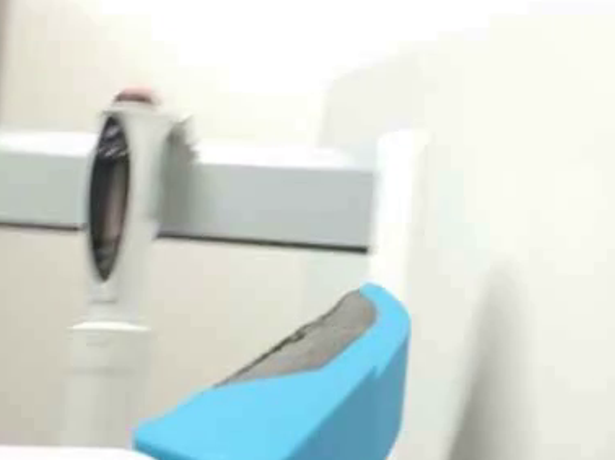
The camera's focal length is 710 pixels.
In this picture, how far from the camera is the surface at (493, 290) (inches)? Somewhere near 14.5 inches.
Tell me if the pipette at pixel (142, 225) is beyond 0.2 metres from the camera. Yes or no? Yes
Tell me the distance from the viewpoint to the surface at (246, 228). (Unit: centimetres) Its depth is about 35.0 centimetres.
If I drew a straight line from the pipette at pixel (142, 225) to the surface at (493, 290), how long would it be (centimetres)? ~18.1 centimetres
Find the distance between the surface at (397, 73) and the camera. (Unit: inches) 19.1 inches from the camera.
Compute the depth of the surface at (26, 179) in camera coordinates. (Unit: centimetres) That's 37.5 centimetres.
